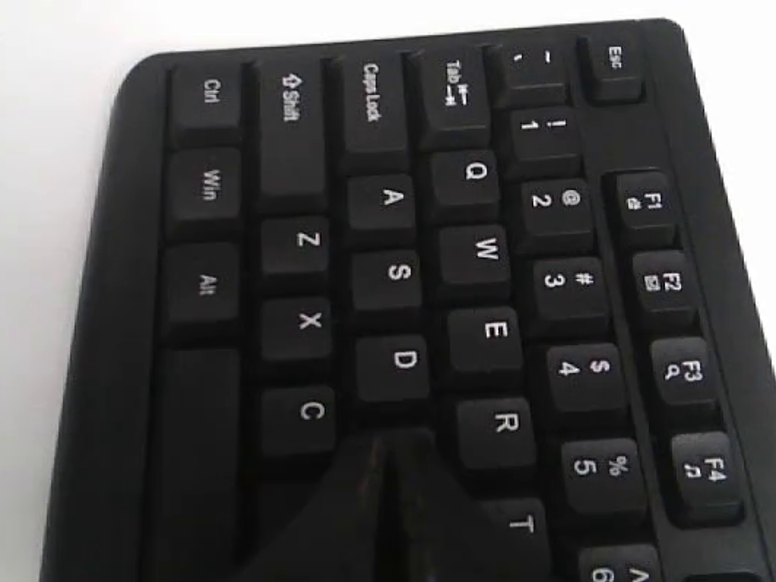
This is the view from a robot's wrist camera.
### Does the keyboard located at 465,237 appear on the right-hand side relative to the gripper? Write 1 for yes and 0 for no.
1

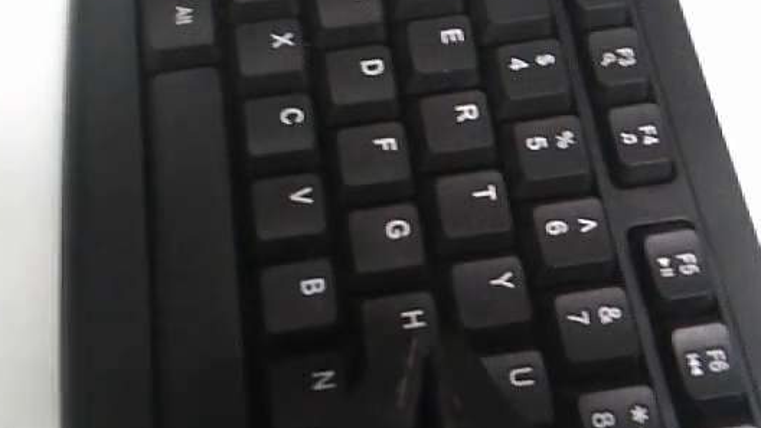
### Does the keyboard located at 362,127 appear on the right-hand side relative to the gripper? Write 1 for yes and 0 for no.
0

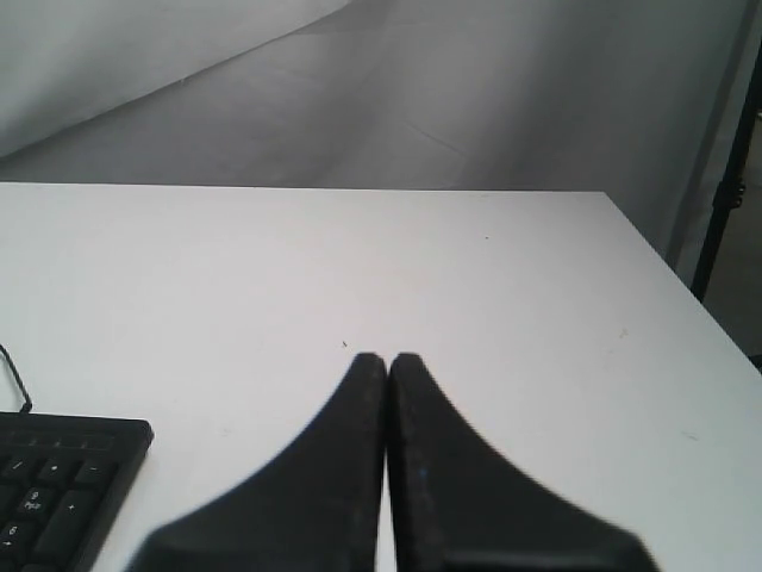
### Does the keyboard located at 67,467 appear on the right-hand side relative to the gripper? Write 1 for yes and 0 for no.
0

